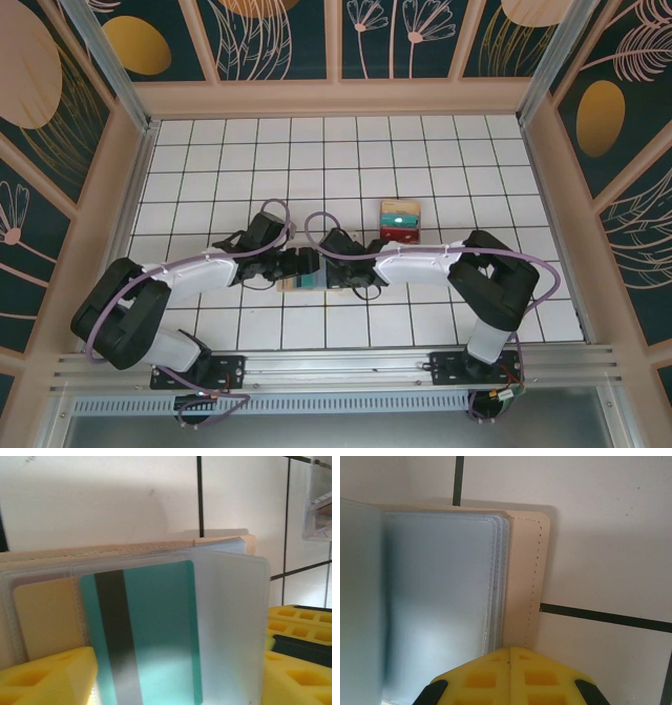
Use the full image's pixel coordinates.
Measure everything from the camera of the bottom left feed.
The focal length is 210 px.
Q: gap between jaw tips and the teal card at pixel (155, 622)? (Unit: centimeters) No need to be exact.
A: 2 centimeters.
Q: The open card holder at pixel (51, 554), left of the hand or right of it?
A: Left.
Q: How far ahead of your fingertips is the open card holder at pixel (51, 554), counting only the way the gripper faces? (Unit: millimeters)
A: 10 millimeters.
